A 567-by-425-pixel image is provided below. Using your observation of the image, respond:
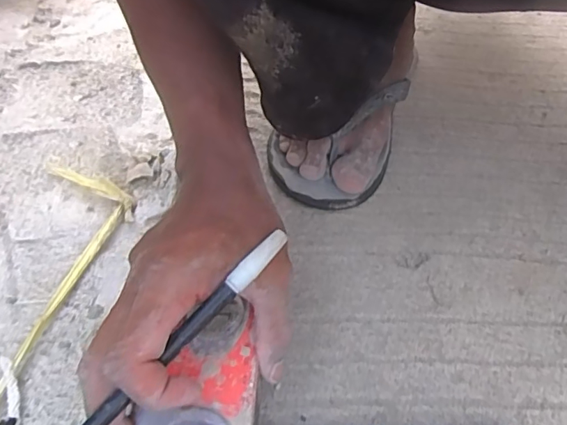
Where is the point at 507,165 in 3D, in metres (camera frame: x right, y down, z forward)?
(0.197, -0.042, 0.422)

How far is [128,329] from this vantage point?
239 millimetres

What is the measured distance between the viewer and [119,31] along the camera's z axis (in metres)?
0.58

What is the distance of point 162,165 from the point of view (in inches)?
17.48

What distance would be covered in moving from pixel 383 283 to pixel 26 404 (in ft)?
0.77

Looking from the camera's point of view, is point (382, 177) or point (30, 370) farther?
point (382, 177)

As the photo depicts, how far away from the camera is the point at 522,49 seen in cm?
53.2

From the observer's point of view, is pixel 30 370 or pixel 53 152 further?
pixel 53 152

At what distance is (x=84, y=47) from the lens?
564mm

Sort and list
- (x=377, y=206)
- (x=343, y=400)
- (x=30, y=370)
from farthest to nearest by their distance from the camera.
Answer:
1. (x=377, y=206)
2. (x=30, y=370)
3. (x=343, y=400)

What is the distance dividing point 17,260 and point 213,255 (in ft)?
0.69

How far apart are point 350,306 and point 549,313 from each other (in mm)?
135

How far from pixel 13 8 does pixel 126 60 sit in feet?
0.64

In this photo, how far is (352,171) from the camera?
1.272 ft

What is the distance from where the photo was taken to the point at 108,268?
0.38 m

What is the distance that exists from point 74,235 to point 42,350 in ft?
0.30

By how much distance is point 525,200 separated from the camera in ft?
1.30

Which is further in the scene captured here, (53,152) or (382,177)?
(53,152)

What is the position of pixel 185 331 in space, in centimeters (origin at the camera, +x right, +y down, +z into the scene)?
(-4.6, 5.6, 25.0)

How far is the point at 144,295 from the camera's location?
0.24 meters

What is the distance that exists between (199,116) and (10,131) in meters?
0.27

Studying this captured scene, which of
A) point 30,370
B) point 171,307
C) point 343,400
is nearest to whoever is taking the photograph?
point 171,307

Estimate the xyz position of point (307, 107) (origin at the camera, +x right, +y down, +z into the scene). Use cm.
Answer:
(1.6, -6.8, 31.8)
